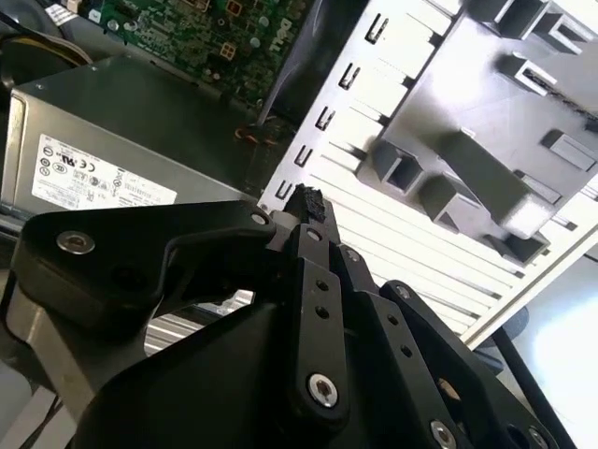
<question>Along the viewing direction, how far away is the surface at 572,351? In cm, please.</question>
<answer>Approximately 173.0 centimeters.</answer>
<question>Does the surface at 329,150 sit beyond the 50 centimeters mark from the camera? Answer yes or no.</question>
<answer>No.</answer>
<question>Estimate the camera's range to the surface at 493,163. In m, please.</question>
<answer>I'd say 0.288 meters.</answer>
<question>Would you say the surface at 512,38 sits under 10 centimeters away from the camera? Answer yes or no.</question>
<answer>No.</answer>
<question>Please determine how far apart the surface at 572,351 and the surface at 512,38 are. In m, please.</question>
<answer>I get 1.977 meters.</answer>
